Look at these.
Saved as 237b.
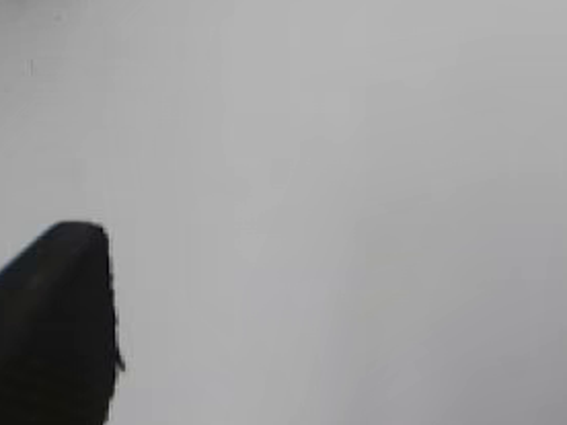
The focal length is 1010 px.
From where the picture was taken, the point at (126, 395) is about 36.1 cm away.
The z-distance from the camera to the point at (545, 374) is 35.0 cm.
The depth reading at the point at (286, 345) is 36.3 cm.
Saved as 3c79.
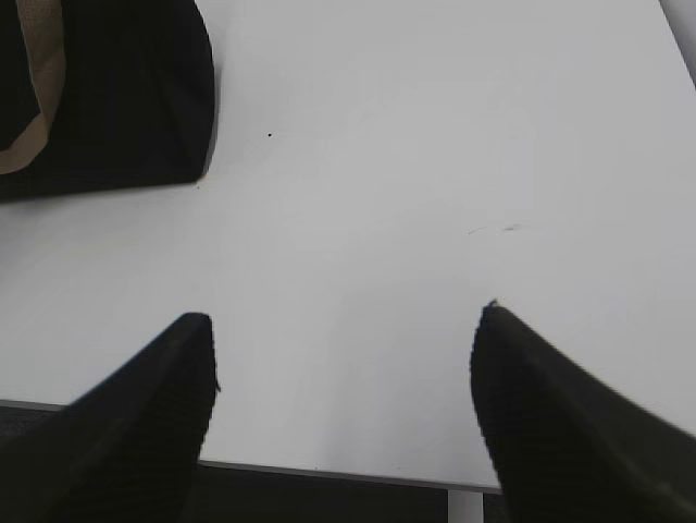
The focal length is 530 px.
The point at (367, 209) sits 42.6 cm from the camera.
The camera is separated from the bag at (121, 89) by 37.7 cm.
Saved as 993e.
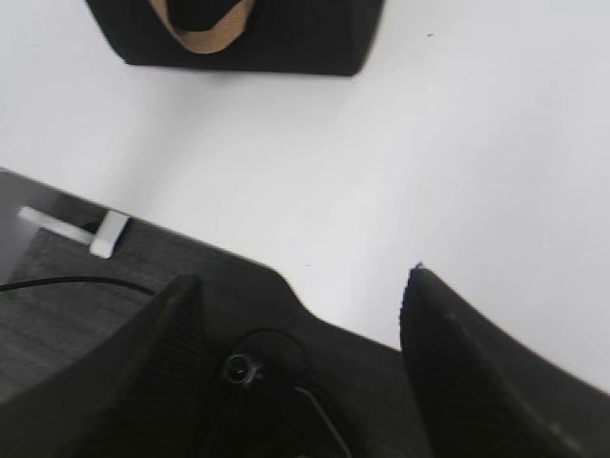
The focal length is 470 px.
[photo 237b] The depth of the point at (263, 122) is 40.3 cm.
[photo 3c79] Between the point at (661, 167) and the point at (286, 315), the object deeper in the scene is the point at (661, 167).
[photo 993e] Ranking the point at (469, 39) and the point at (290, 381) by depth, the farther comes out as the point at (290, 381).
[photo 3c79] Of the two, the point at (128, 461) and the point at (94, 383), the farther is the point at (94, 383).
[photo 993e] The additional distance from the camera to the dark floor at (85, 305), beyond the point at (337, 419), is 16.6 cm.
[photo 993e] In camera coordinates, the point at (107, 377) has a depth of 7.4 cm.
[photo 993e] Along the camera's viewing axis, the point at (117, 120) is 45.9 cm out.
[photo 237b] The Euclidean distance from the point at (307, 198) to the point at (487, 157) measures 7.2 cm.
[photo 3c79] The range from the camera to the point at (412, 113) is 48.1 cm.
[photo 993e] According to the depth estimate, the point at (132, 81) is 47.0 cm from the camera.
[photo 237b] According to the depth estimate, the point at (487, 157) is 38.8 cm from the camera.
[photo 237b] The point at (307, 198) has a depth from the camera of 38.6 cm.
